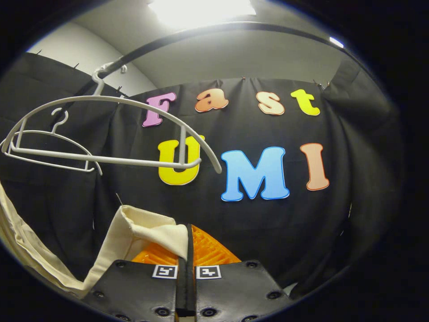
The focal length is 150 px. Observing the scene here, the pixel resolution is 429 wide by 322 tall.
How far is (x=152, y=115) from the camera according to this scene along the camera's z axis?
3.131 ft

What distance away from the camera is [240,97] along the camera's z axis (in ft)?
2.827

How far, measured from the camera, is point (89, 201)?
65.2cm

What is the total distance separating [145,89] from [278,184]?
106.38 inches

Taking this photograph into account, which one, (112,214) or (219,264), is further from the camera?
(112,214)

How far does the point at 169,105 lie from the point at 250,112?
0.594 meters

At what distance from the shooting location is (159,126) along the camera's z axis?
2.996 feet

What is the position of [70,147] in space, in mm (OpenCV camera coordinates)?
(-949, -118, 586)

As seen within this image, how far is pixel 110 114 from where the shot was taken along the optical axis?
0.966m

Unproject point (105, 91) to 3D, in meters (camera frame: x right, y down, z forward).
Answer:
(-1.000, -0.796, 0.917)

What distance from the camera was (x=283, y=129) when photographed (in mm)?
726

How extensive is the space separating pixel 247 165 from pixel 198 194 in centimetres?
29.3

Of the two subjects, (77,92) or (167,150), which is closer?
(77,92)

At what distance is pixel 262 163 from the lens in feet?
2.245

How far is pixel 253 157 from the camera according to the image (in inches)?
27.83

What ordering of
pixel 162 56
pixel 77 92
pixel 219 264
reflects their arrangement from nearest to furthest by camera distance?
pixel 219 264
pixel 77 92
pixel 162 56

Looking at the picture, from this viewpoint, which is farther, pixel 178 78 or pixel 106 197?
pixel 178 78

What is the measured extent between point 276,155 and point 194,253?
69.3cm

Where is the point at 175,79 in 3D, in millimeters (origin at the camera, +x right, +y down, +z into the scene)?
(-664, -1807, 2303)

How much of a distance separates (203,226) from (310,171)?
613mm

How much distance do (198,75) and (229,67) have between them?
2.031 ft

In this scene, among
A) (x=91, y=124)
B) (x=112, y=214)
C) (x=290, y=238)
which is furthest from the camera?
(x=91, y=124)

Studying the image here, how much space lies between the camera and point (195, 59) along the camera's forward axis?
1.832 metres
